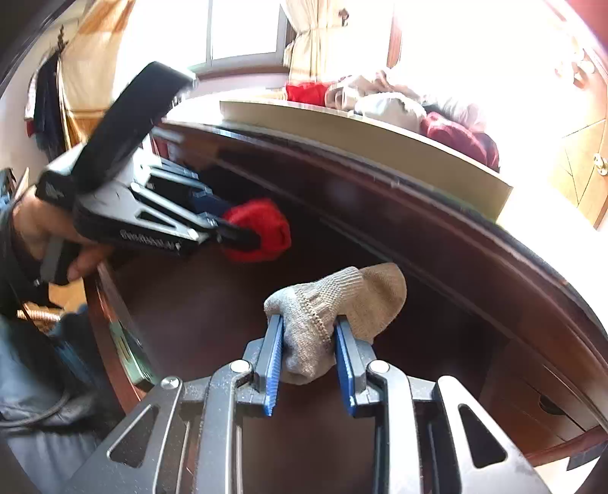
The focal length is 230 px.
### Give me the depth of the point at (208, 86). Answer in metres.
Around 1.085 m.

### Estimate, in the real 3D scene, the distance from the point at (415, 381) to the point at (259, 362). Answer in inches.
Somewhere around 2.2 in.

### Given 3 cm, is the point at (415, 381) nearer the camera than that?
No.

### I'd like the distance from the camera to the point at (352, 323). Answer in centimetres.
It's about 12.0 cm away.

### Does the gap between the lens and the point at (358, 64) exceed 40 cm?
Yes.

